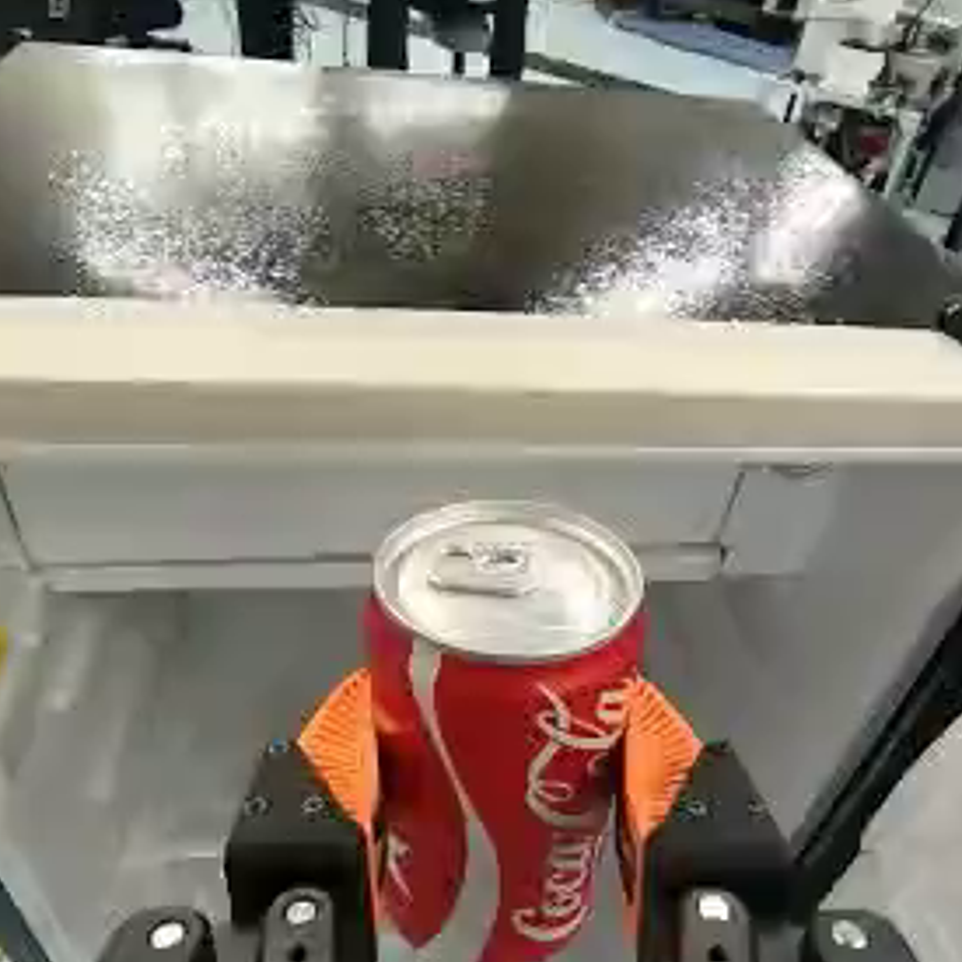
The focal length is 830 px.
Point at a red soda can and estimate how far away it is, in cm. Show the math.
Location: (505, 610)
Endpoints: (379, 736), (620, 736)
Apparent size = 620 - 379 = 241 px
True size ≈ 5.0 cm
Distance from the camera = focal length × true size / apparent size = 830 × 5.0 / 241 = 17.2 cm
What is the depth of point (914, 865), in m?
0.319
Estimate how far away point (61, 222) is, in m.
0.302
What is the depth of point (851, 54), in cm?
247.7
